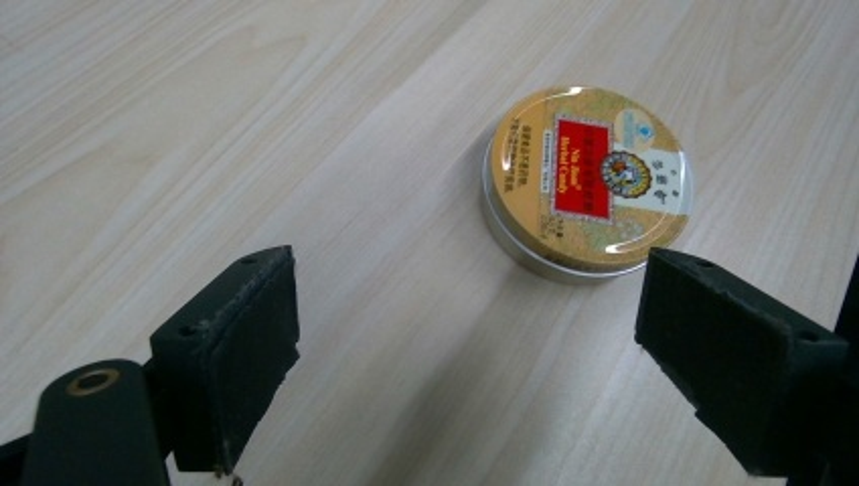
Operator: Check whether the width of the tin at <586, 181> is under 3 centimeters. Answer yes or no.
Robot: No.
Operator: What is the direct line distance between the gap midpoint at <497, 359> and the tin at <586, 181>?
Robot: 6.6 centimeters.
